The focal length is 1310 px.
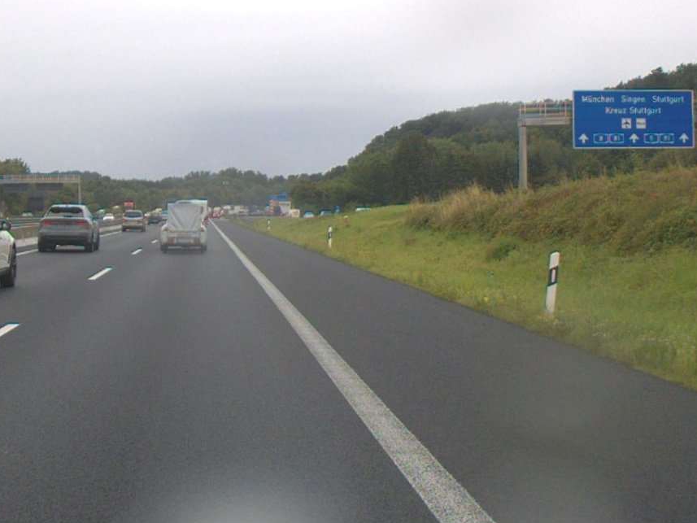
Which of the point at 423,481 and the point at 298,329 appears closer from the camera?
the point at 423,481

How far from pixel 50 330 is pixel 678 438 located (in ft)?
31.1

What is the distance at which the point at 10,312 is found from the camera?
19.6 metres

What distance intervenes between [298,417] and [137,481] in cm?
275

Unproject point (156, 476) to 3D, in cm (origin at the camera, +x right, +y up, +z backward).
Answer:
(-113, -120, -770)

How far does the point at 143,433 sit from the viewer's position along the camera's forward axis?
9128 mm

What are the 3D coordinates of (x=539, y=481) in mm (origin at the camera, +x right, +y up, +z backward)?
(1102, -1215, -7831)

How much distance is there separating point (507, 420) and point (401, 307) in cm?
1189

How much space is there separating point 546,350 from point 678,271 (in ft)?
29.0

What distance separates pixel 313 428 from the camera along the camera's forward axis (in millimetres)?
9490

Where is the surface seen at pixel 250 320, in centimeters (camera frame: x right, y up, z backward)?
(-140, -80, -1884)

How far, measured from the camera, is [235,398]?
430 inches

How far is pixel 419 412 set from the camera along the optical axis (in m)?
10.3

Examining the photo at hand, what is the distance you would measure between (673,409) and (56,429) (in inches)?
194

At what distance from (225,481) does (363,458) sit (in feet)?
3.88

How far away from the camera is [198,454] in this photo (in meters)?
8.50

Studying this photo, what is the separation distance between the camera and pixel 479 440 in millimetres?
9170

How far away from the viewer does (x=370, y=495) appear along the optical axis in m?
7.35

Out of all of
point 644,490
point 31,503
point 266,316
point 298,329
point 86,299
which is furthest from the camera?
point 86,299

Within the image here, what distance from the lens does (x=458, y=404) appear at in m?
10.8

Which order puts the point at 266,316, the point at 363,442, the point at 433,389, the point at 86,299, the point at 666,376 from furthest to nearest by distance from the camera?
the point at 86,299 → the point at 266,316 → the point at 666,376 → the point at 433,389 → the point at 363,442

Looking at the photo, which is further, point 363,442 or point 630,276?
point 630,276

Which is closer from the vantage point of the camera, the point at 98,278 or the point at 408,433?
the point at 408,433
